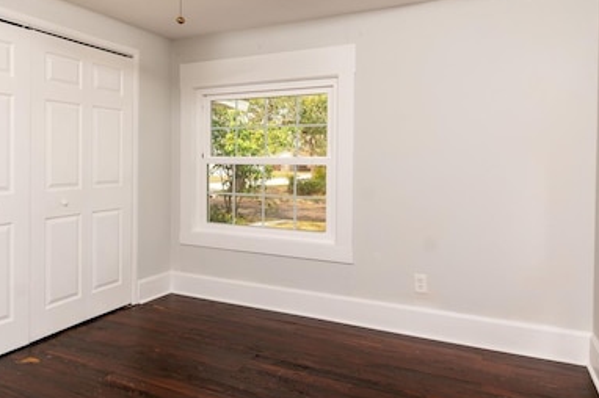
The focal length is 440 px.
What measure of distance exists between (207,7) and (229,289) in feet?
7.21

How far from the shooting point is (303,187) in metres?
3.50

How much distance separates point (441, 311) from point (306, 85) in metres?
1.86

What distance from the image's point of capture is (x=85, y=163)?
298cm

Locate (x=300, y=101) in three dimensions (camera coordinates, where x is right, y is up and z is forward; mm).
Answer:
(-8, 780, 3454)

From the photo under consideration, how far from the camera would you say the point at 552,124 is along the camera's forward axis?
2.74 m

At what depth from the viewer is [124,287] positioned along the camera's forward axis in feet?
11.1

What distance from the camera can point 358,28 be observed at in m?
3.12

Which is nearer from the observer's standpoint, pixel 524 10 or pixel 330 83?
pixel 524 10

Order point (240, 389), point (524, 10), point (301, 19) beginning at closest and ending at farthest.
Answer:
1. point (240, 389)
2. point (524, 10)
3. point (301, 19)

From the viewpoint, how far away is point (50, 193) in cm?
275

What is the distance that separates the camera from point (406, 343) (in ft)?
9.75

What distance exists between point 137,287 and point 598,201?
10.4 feet

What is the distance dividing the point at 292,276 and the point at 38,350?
5.87 ft

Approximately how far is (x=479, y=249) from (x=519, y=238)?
238mm

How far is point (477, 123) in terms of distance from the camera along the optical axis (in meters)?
2.90

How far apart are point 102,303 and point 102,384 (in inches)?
41.0

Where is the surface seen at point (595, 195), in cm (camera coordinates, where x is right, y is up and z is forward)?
(165, 3, 267)

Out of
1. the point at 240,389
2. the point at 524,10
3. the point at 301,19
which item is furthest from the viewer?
the point at 301,19

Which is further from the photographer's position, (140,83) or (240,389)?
(140,83)

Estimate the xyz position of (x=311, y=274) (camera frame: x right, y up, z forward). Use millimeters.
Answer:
(70, -566, 3404)

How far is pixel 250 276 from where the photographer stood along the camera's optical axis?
3.62 m

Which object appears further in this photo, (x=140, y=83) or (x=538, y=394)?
(x=140, y=83)
